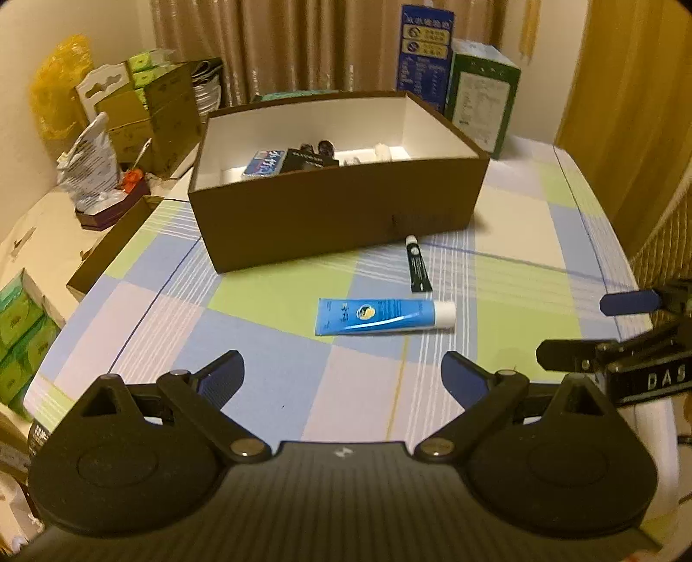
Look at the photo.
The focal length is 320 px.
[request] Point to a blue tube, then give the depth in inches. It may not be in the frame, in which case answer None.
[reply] (385, 317), 12 inches
